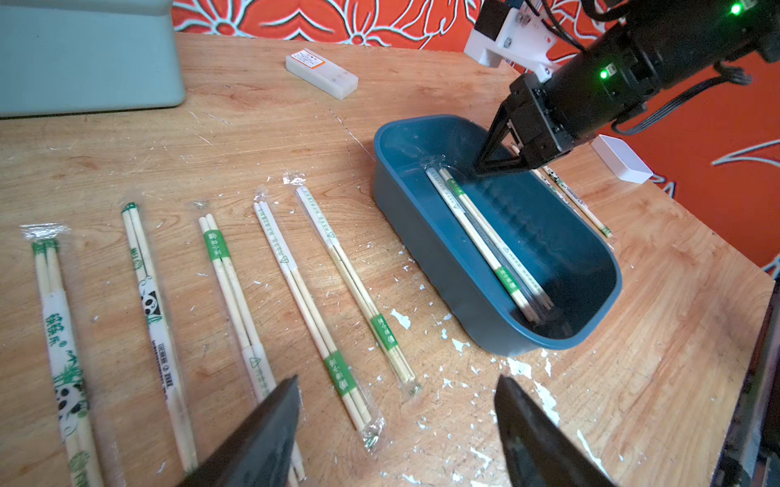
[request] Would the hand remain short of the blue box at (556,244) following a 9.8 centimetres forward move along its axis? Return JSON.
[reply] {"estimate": true}
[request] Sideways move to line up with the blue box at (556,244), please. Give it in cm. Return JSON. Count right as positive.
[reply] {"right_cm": 17.9}
